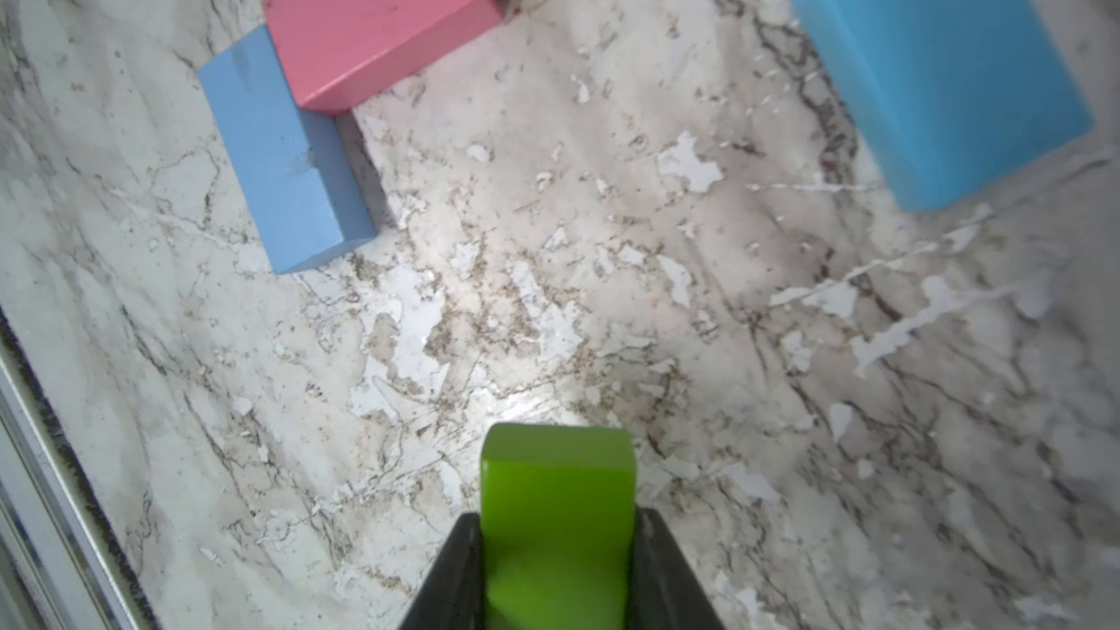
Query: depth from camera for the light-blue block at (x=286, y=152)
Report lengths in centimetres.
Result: 12.6
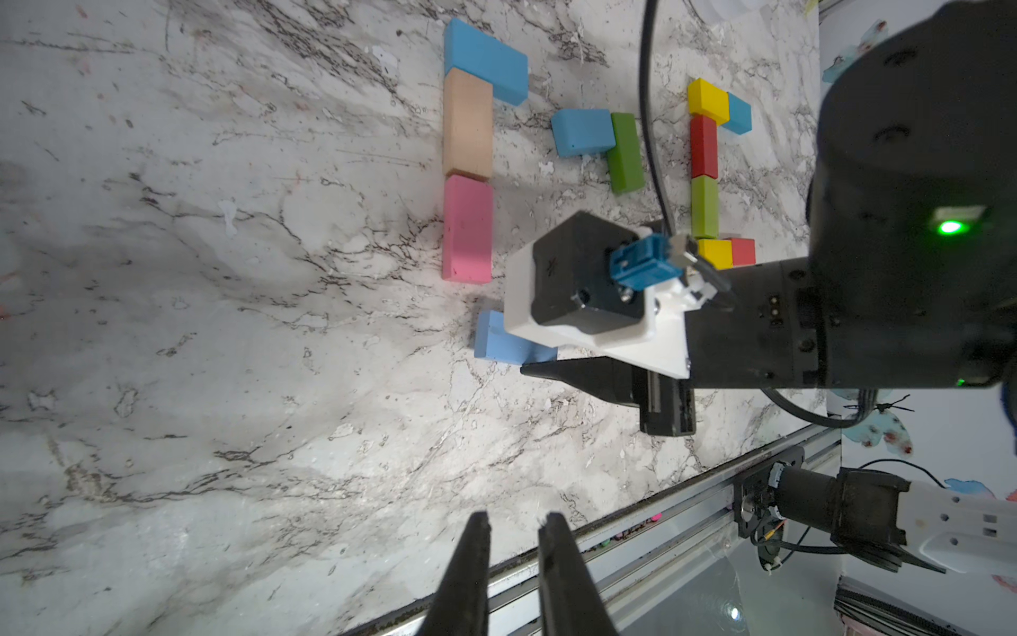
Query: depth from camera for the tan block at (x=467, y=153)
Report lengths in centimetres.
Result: 22.5
